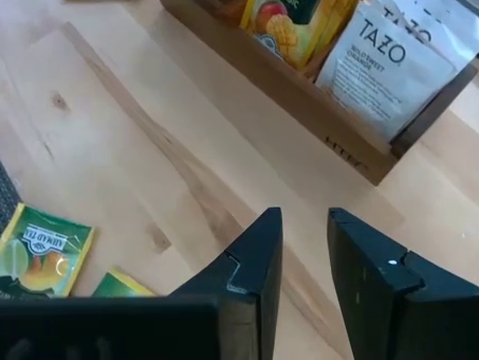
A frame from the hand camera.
TCP correction for the wooden tray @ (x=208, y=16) (centimeters)	6.2 to the left, 7.2 up
camera depth of the wooden tray (centimeters)	25.1
